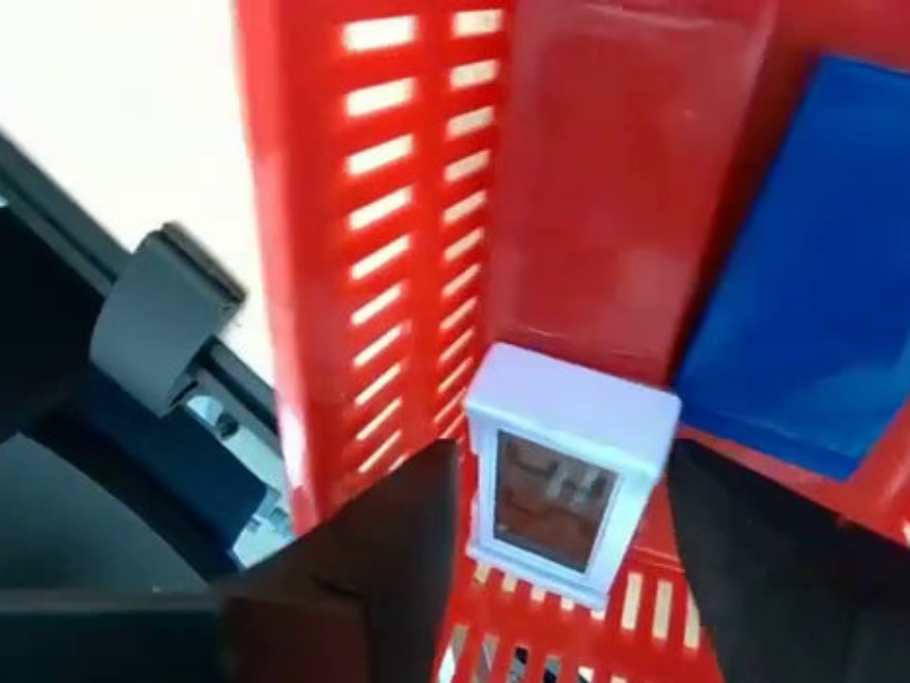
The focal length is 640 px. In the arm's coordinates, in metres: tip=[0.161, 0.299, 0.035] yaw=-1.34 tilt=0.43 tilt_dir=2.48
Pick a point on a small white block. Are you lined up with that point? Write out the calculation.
Small white block: at (564, 468)
Spot straight below the gripper: (561, 462)
Offset right in the image ~ 0.001 m
Offset up in the image ~ 0.004 m
Image right, in the arm's axes = (cos(yaw), sin(yaw)) = (cos(-1.34), sin(-1.34)) = (0.229, -0.973)
Image up, in the arm's axes = (-sin(yaw), cos(yaw)) = (0.973, 0.229)
Move = offset right * image right + offset up * image up = 0.001 * (0.229, -0.973) + 0.004 * (0.973, 0.229) = (0.004, 0.000) m
Target = tip + move = (0.161, 0.299) + (0.004, 0.000) = (0.165, 0.299) m
Length of the move = sqrt(0.004**2 + 0.000**2) = 0.004 m
Lined up (within 0.02 m)? 0.004 < 0.02, so yes
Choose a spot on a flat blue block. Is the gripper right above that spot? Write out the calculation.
Flat blue block: at (869, 257)
Spot straight below the gripper: (561, 462)
Offset right in the image ~ 0.039 m
Offset up in the image ~ 0.037 m
Image right, in the arm's axes = (cos(yaw), sin(yaw)) = (cos(-1.34), sin(-1.34)) = (0.229, -0.973)
Image up, in the arm's axes = (-sin(yaw), cos(yaw)) = (0.973, 0.229)
Move = offset right * image right + offset up * image up = 0.039 * (0.229, -0.973) + 0.037 * (0.973, 0.229) = (0.045, -0.029) m
Target = tip + move = (0.161, 0.299) + (0.045, -0.029) = (0.206, 0.270) m
Length of the move = sqrt(0.045**2 + (-0.029)**2) = 0.054 m
Lined up (within 0.02 m)? 0.054 >= 0.02, so no
